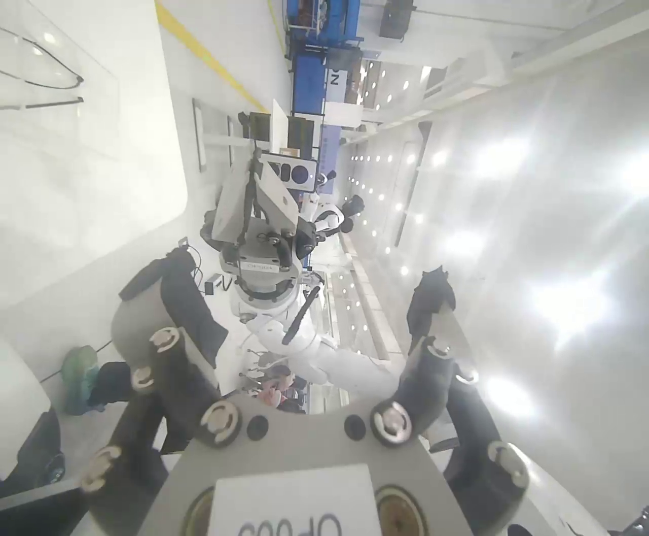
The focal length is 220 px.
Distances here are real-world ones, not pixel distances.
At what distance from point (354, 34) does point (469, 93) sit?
259.4 centimetres

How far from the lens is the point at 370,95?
585.1 cm

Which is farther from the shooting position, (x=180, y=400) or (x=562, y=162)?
(x=562, y=162)

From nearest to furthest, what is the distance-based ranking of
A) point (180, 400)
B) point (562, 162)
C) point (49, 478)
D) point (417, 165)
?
point (180, 400) → point (49, 478) → point (562, 162) → point (417, 165)

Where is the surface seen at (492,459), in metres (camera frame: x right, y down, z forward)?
(0.052, 0.055, 0.065)

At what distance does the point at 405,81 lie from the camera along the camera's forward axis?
5671 mm

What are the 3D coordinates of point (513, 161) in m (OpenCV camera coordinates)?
(3.654, -1.901, 4.095)

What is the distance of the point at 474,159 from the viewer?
466.3 centimetres

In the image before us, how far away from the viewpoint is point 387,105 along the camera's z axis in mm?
6063

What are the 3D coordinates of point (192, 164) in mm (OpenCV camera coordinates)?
(-907, -767, 1710)

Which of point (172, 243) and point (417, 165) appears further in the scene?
point (417, 165)

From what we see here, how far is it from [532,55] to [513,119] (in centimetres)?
97.4

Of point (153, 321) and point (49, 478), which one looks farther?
point (49, 478)

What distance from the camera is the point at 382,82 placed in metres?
5.732

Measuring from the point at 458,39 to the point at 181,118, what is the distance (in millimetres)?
5667

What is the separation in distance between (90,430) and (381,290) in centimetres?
639.8

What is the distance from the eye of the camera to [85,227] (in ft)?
0.900

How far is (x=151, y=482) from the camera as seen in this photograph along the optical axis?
2.55 inches

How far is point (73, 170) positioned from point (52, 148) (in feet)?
0.085

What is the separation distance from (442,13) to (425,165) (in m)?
2.645

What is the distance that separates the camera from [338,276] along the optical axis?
22.619ft

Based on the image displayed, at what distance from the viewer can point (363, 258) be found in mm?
7284

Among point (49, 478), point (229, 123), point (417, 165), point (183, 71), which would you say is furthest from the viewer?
point (417, 165)
